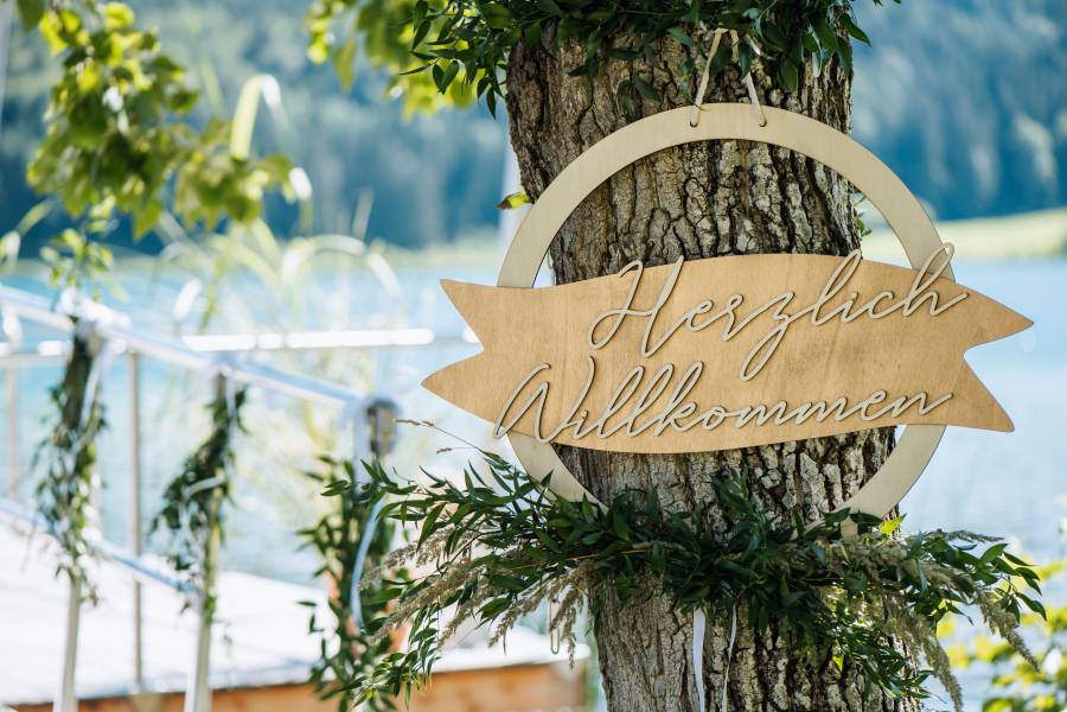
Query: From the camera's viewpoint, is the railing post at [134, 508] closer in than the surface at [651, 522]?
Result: Nope
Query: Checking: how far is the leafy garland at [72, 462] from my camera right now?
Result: About 14 feet
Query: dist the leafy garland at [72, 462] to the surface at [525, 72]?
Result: About 8 feet
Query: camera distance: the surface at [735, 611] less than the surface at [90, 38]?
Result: Yep
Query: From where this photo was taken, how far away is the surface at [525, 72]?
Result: About 8 feet
